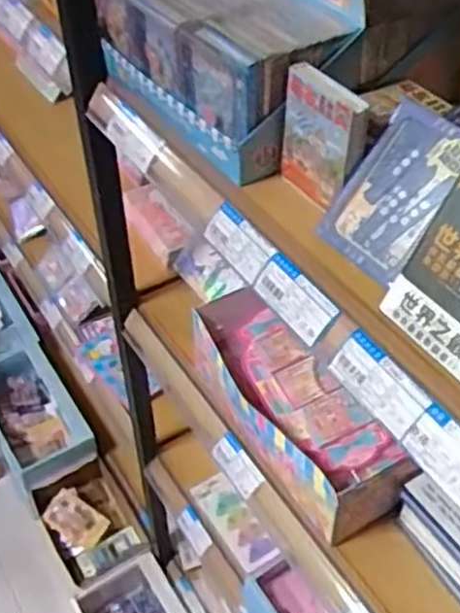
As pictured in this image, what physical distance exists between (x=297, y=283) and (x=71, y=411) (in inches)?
51.96

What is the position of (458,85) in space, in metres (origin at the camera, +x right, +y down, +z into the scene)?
(0.233, -0.225, 0.731)

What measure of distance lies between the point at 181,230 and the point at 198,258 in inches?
2.78

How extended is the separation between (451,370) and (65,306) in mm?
1167

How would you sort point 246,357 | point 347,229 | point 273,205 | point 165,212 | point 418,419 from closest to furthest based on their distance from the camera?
1. point 418,419
2. point 347,229
3. point 273,205
4. point 246,357
5. point 165,212

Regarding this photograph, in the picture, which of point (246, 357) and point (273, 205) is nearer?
point (273, 205)

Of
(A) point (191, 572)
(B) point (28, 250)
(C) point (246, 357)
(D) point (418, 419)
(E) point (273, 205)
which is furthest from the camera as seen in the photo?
(B) point (28, 250)

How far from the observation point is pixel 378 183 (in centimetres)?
56.7

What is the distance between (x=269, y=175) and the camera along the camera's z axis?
660 mm

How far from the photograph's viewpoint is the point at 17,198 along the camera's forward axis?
1.804 m

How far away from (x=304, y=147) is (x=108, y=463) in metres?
1.261

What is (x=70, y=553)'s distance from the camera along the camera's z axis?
162.5cm

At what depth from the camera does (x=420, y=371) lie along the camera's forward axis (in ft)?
1.657

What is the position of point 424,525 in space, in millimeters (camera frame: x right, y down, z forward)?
(201, 223, 754)

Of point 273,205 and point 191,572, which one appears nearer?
point 273,205

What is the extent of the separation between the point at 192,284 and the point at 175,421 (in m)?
0.334

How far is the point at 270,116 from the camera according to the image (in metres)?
0.630

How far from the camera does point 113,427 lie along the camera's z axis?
67.30 inches

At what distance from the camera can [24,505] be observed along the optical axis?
1.733 m

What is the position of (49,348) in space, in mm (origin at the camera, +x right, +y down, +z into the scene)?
(-451, 102, 1865)

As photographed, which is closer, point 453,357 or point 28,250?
point 453,357

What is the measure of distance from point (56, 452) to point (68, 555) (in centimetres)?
22.2

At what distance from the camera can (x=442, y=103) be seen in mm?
661
